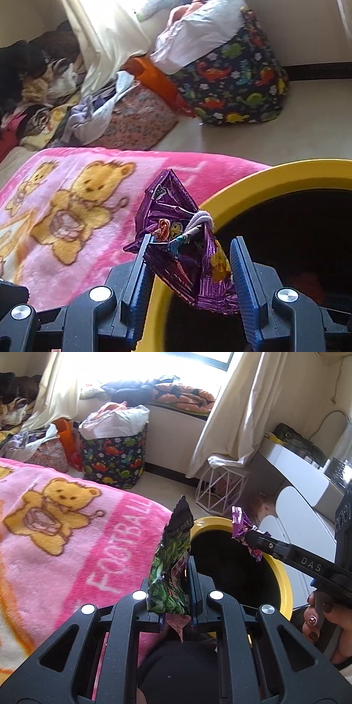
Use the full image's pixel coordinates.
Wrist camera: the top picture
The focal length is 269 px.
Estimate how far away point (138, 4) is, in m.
1.514
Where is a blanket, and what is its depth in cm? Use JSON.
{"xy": [65, 219], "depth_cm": 42.8}
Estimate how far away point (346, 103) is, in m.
1.062
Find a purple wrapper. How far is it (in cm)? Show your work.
Pixel: (191, 258)
Opposite edges: (158, 276), (213, 231)
Size in the image = √((213 - 158)² + (276 - 231)²) = 71 px
Actual size ≈ 3.2 cm
Depth = focal length × actual size / size in the image = 269 × 3.2 / 71 = 12.1 cm
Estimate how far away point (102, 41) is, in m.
1.532
